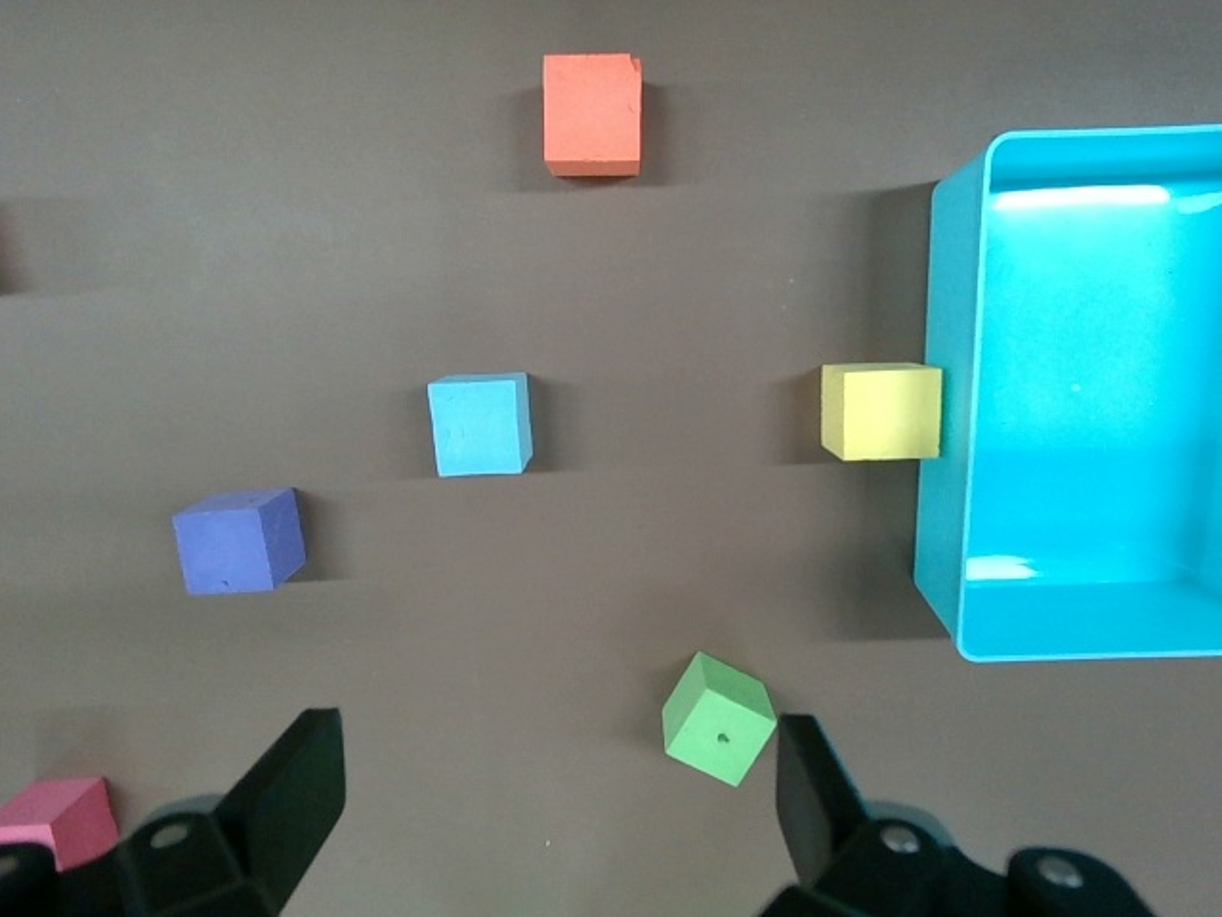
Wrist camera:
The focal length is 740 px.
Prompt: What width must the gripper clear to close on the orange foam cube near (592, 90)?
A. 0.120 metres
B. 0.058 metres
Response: B. 0.058 metres

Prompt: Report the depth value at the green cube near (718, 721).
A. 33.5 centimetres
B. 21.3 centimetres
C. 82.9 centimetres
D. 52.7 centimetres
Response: D. 52.7 centimetres

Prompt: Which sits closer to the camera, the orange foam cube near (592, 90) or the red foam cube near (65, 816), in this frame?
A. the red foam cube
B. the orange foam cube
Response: B. the orange foam cube

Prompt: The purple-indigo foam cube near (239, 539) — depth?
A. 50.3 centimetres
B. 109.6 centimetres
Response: A. 50.3 centimetres

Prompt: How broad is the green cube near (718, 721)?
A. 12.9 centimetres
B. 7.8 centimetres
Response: B. 7.8 centimetres

